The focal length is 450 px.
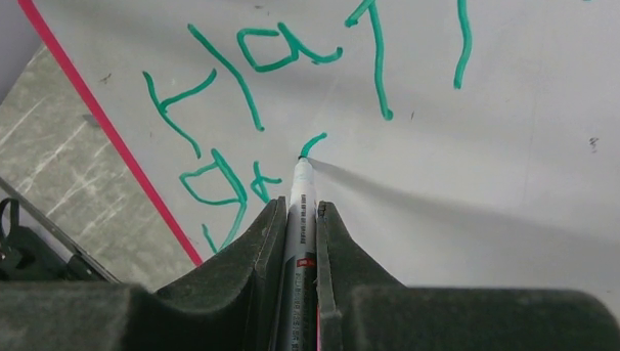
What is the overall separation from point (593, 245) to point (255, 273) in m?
0.174

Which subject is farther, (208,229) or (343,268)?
(208,229)

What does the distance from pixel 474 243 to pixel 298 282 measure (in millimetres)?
127

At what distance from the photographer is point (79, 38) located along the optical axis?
7.14 inches

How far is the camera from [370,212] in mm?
210

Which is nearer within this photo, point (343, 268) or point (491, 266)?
point (343, 268)

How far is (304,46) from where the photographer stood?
16.4 centimetres

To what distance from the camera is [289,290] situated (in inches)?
4.24

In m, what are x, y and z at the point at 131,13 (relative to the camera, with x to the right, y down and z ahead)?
(-0.069, -0.063, 0.170)

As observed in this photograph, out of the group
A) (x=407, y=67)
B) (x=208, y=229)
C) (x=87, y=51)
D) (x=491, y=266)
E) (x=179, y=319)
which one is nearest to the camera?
(x=179, y=319)

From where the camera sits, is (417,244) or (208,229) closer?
(417,244)

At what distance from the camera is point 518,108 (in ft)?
0.531

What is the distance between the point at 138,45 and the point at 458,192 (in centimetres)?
14.8

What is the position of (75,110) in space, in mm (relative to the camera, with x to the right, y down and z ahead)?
(-258, -72, 489)

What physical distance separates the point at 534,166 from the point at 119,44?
0.575ft

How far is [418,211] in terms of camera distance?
203 millimetres

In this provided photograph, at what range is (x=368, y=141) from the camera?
18.5cm

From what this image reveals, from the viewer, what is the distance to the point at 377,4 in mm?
149

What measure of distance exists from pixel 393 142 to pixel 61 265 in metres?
0.377

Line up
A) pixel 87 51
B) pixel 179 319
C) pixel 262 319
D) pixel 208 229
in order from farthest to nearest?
pixel 208 229 > pixel 87 51 > pixel 262 319 > pixel 179 319

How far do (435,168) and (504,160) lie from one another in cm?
2.8

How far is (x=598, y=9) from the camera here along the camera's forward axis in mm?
135

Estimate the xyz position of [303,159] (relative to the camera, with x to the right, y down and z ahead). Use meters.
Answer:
(-0.003, -0.007, 0.194)
